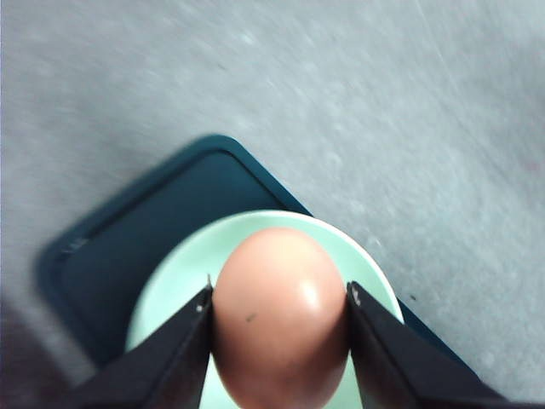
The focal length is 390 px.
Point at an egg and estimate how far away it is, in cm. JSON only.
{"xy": [281, 341], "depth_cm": 9.9}
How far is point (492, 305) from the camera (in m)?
0.274
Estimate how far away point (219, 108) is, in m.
0.315
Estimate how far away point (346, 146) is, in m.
0.311
